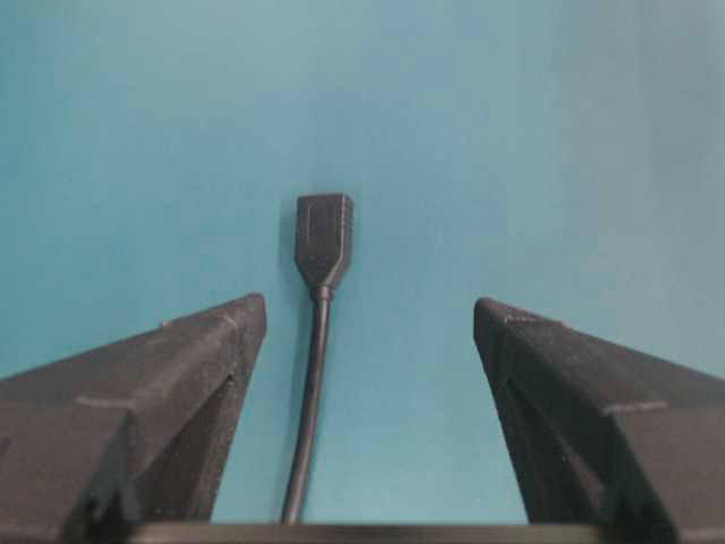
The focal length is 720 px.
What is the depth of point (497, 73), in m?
0.251
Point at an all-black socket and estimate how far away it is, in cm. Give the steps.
Position in the image: (325, 237)
Edge pixels: (312, 463), (325, 194)
Size in the image = √((325 - 312)² + (463 - 194)²) = 269 px
True size ≈ 8.7 cm
Distance from the camera = focal length × true size / size in the image = 720 × 8.7 / 269 = 23.3 cm
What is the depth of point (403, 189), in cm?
24.5
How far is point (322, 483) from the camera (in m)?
0.227
